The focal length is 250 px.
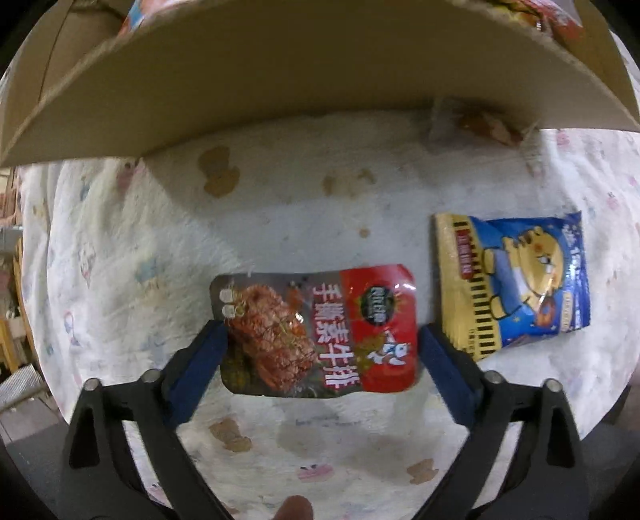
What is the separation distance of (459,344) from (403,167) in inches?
2.93

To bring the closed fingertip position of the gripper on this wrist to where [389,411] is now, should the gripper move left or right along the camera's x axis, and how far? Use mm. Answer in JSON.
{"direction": "right", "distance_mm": 29}

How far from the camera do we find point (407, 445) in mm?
85

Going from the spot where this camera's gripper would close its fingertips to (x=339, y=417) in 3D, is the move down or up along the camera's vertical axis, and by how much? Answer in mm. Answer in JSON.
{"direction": "down", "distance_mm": 32}

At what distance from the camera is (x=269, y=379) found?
3.48 inches

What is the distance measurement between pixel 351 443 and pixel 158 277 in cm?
11.1

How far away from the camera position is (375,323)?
88mm

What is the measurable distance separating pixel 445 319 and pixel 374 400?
0.144 feet

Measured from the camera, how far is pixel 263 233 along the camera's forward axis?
8.9 centimetres

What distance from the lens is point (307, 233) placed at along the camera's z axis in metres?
0.090

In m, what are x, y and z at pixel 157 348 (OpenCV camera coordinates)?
(-0.075, 0.042, 0.088)

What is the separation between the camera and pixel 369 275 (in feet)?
0.292

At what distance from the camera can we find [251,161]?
8.9 centimetres

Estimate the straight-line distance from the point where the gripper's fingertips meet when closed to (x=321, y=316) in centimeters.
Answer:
4.4

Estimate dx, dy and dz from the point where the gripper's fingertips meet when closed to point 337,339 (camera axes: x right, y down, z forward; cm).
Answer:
(0.6, -0.4, -4.2)

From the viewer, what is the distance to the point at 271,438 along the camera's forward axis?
0.087 metres

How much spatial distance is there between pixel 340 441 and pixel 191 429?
0.243 ft

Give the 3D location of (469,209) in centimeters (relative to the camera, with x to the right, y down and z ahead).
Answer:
(6.3, -2.0, 9.0)

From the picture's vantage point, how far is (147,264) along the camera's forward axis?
3.47 inches

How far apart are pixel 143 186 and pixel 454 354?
5.84 inches

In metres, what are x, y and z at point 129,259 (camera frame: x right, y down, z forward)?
(-0.089, 0.001, 0.088)

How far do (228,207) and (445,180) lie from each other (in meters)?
0.088
